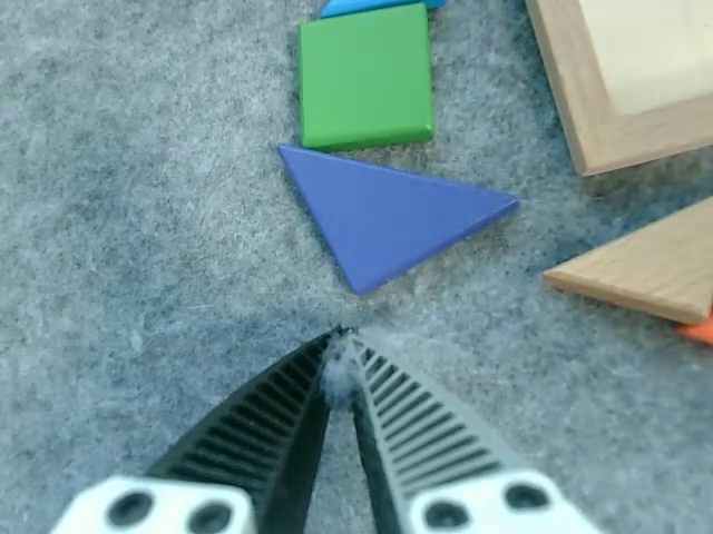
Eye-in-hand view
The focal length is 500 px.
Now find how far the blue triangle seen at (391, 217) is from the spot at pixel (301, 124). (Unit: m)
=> From the spot at pixel (301, 124) to the blue triangle seen at (391, 217) it is 0.036 meters.
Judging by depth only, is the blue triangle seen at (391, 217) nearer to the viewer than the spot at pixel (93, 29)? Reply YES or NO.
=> YES
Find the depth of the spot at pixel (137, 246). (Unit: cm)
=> Measured from the camera, the spot at pixel (137, 246) is 14.9 centimeters away.
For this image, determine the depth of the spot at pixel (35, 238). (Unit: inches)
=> The distance between the lens and the spot at pixel (35, 238) is 6.1 inches.
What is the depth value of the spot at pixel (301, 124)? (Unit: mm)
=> The camera is separated from the spot at pixel (301, 124) by 134 millimeters.
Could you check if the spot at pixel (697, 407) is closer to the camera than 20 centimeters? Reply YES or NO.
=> YES
